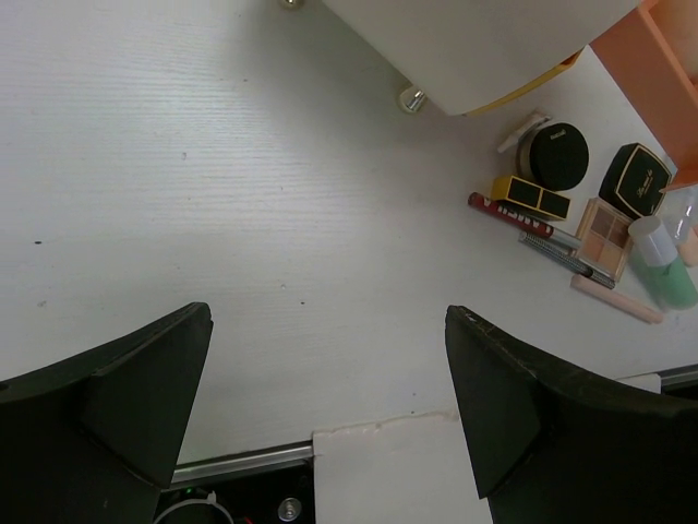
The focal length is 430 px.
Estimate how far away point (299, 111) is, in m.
0.341
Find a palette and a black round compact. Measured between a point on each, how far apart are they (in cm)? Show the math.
Palette: pixel (606, 245), depth ≈ 44.2 cm
Black round compact: pixel (553, 152), depth ≈ 38.9 cm
Offset in the image plane ≈ 11.6 cm
Depth offset = 44.2 - 38.9 = 5.3 cm
Distance = √(offset in the image plane² + depth offset²) = √(11.6² + 5.3²) = 12.8 cm
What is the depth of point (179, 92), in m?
0.312
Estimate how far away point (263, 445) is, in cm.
35.1
